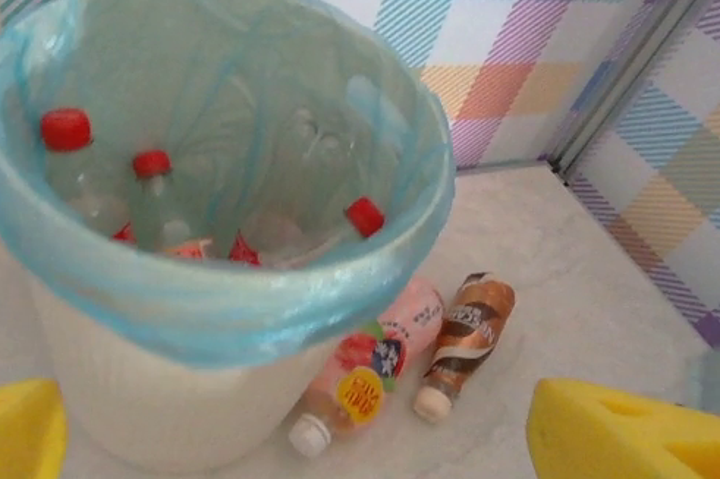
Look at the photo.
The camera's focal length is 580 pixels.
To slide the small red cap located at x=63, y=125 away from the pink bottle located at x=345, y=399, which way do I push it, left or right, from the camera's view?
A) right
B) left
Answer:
B
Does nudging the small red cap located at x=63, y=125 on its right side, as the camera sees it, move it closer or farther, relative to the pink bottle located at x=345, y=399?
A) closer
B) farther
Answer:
B
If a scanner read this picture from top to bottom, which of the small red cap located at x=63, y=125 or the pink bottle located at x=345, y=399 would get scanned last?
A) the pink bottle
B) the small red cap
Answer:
A
